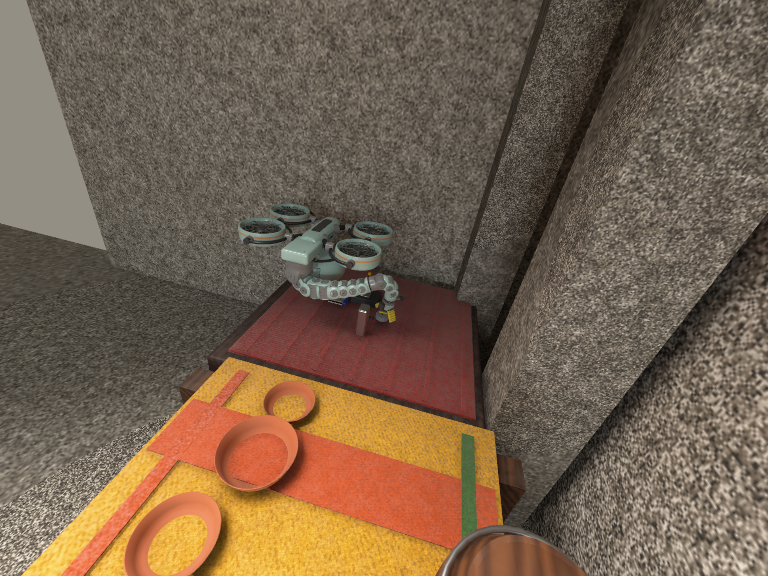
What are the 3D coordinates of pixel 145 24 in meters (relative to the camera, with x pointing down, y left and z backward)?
(-1.818, 1.646, -2.203)

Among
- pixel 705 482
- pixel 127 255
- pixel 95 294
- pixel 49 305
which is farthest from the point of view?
pixel 127 255

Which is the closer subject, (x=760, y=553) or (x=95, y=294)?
(x=760, y=553)

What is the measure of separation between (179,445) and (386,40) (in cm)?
234.5

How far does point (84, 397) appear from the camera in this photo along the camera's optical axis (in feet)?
6.85

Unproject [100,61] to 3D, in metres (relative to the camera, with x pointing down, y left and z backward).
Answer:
(-1.695, 2.121, -2.389)

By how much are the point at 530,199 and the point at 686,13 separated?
1.17 metres

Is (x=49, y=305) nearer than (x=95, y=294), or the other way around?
(x=49, y=305)

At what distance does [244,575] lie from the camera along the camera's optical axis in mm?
842

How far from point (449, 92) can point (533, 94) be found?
22.44 inches

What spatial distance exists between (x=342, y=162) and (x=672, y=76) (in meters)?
1.95

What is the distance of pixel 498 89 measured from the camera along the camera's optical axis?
195.8 centimetres

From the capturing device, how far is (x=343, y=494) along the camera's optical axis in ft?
3.41

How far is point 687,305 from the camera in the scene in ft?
3.22

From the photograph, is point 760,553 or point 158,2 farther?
point 158,2

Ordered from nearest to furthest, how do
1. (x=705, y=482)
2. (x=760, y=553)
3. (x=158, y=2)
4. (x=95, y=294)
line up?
(x=760, y=553) → (x=705, y=482) → (x=158, y=2) → (x=95, y=294)

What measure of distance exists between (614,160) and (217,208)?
2838 millimetres

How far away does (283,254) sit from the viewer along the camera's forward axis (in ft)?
5.02

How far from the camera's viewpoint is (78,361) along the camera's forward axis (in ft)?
7.60

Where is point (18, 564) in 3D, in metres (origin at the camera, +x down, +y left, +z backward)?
(1.200, 1.587, -1.386)

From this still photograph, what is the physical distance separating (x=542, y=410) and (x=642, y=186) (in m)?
0.89

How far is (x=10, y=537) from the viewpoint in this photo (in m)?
1.46

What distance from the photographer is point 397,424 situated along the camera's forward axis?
130.3 cm
